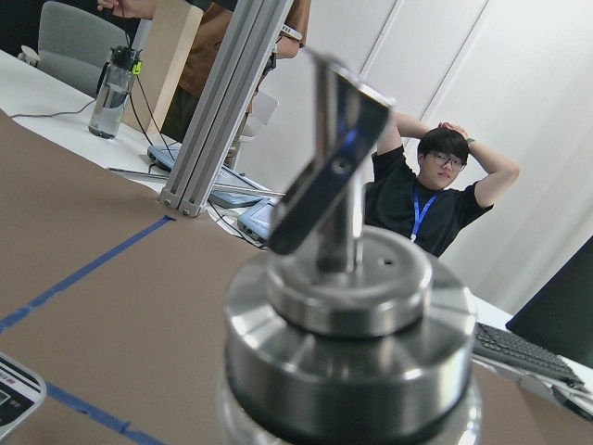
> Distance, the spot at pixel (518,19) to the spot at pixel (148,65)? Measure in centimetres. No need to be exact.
194 cm
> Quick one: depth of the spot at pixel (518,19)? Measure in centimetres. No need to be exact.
221 cm
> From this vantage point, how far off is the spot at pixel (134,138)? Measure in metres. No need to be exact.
1.22 m
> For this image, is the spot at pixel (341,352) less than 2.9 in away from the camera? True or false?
false
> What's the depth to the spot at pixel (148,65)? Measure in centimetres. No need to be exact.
124 cm
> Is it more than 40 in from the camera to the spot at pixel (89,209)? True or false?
false
